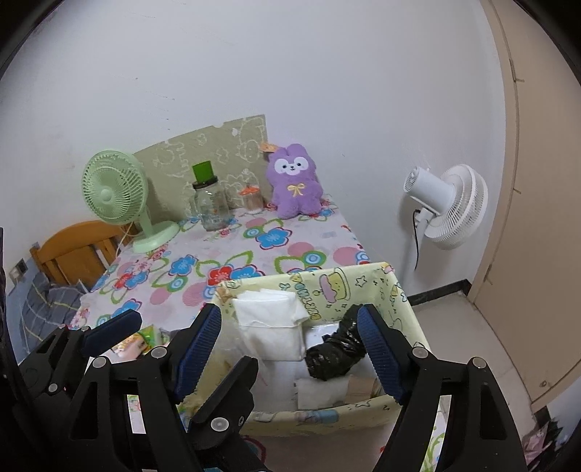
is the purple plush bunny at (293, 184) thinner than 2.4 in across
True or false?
False.
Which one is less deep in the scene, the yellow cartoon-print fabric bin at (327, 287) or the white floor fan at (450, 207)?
The yellow cartoon-print fabric bin.
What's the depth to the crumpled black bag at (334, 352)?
8.3 in.
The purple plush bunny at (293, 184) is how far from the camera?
22.3 in.
